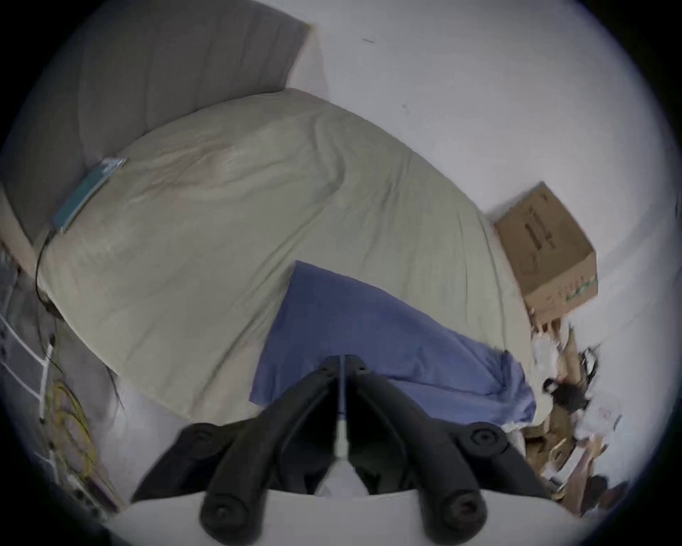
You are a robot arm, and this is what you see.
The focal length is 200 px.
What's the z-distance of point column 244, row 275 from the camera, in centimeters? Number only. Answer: 21
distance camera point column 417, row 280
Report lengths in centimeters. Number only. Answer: 34
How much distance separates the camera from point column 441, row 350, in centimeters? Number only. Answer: 29
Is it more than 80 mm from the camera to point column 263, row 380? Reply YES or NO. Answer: YES.
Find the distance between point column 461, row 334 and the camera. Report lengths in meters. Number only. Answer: 0.34
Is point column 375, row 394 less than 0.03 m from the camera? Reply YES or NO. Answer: NO.
